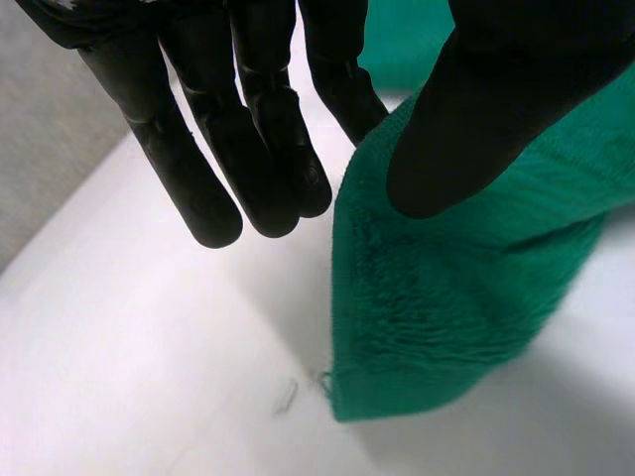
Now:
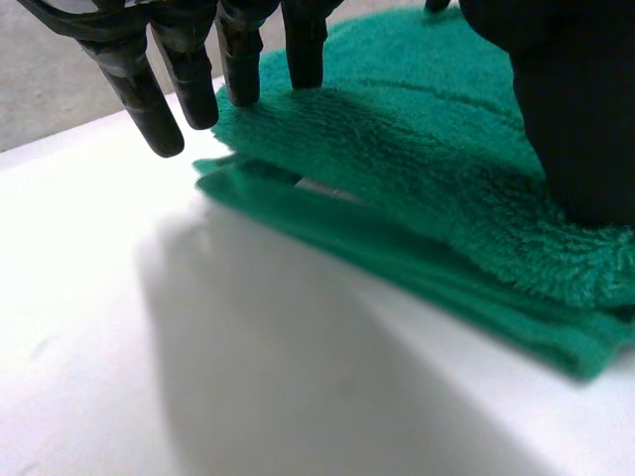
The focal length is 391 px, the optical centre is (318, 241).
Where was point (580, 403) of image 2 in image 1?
out of view
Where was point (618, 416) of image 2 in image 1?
out of view
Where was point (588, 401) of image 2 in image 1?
out of view
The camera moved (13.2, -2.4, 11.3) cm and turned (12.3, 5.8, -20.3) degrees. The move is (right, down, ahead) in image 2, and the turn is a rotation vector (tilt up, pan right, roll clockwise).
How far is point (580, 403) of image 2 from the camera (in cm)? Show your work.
Same point in image 1: out of view, so can't triangulate
Depth by eye ≈ 17.0 cm
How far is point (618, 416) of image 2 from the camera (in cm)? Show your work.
Same point in image 1: out of view, so can't triangulate
Depth by eye ≈ 16.4 cm
